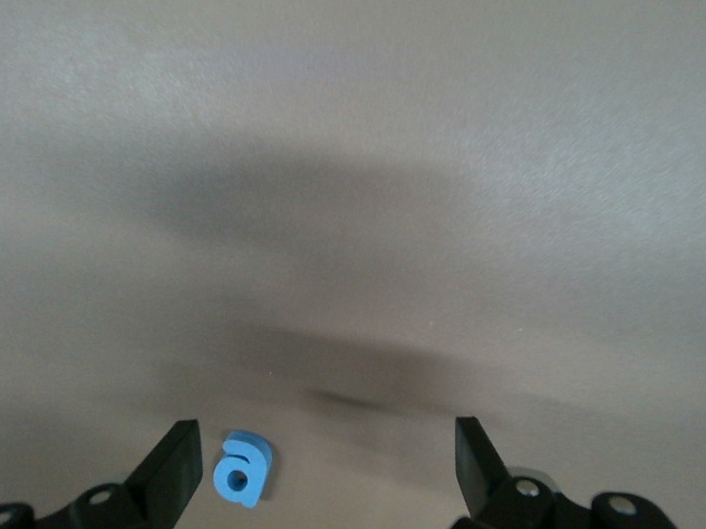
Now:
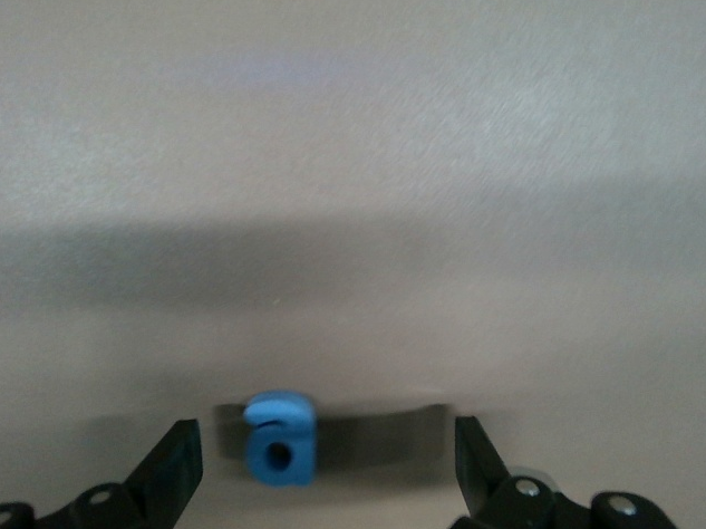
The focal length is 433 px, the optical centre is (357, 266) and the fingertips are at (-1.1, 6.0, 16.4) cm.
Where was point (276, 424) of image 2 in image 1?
[241, 458]
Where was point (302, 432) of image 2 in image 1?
[258, 470]
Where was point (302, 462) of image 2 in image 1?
[253, 489]
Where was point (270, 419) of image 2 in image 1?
[239, 453]
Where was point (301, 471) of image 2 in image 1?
[251, 495]
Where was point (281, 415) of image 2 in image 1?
[247, 454]
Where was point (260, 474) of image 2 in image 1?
[221, 488]
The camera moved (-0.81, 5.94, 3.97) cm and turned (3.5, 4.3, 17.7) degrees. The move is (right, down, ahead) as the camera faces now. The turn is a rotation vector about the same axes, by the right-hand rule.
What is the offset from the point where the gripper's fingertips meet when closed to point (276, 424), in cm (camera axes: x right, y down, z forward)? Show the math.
Match in image 1: (241, 458)
Lens distortion: small
Corrected for the turn = (241, 458) rotated by (-3.5, -4.3, -17.7) degrees = (274, 527)
Parallax in y = 527 - 424 = 103 px
Pixels from centre = 527 - 266 = 261 px
Depth = (focal length * move down - pixels from centre * move ahead) / parallax = (433 * 5.94 - 261 * 3.97) / 103 = (2572.02 - 1036.17) / 103 = 1535.85 / 103 = 14.9 cm
Right of the camera = (x - centre x) * depth / focal length = (276 - 357) * 14.9 / 433 = -2.8 cm
Down from the camera = (y - centre y) * depth / focal length = (424 - 266) * 14.9 / 433 = 5.4 cm
Offset = (right, down, depth) - fingertips = (-2.8, 5.4, 14.9) - (-1.1, 6.0, 16.4) = (-1.7, -0.6, -1.5) cm
Between the fingers? yes
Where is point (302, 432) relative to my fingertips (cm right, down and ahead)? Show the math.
Match in image 1: (258, 470)
Lens distortion: small
Corrected for the turn = (258, 470) rotated by (-3.5, -4.3, -17.7) degrees = (295, 533)
Parallax in y = 533 - 432 = 101 px
Pixels from centre = 533 - 266 = 267 px
Depth = (focal length * move down - pixels from centre * move ahead) / parallax = (433 * 5.94 - 267 * 3.97) / 101 = (2572.02 - 1059.99) / 101 = 1512.03 / 101 = 15.0 cm
Right of the camera = (x - centre x) * depth / focal length = (302 - 357) * 15.0 / 433 = -1.9 cm
Down from the camera = (y - centre y) * depth / focal length = (432 - 266) * 15.0 / 433 = 5.8 cm
Offset = (right, down, depth) - fingertips = (-1.9, 5.8, 15.0) - (-1.1, 6.0, 16.4) = (-0.8, -0.2, -1.4) cm
Between the fingers? yes
